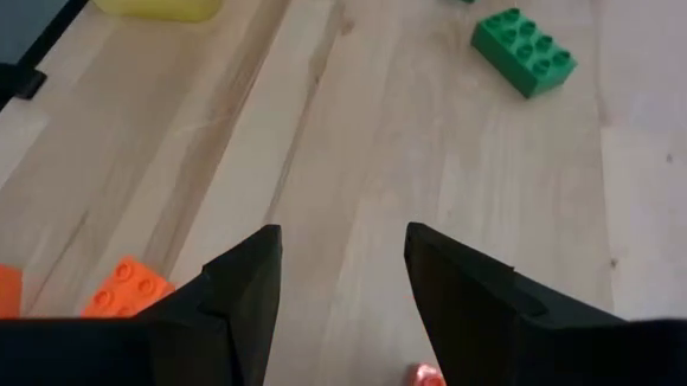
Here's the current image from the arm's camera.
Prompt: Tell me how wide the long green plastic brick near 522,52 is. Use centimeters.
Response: My estimate is 3.7 centimeters.

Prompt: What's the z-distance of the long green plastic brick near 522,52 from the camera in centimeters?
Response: 25.1 centimeters, roughly.

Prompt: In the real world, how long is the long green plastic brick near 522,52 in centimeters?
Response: 6.6 centimeters.

